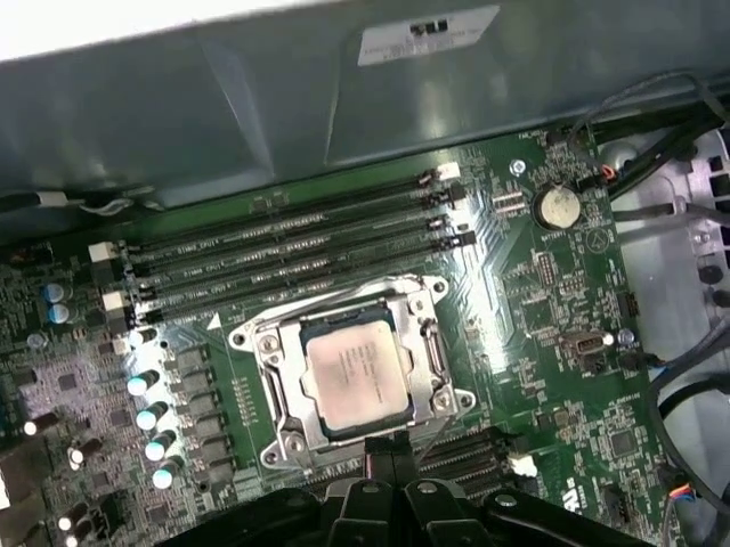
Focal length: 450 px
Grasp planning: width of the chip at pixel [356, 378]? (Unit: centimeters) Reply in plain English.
Best guess: 4.4 cm.
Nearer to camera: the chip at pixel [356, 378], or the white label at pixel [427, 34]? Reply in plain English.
Looks like the white label.
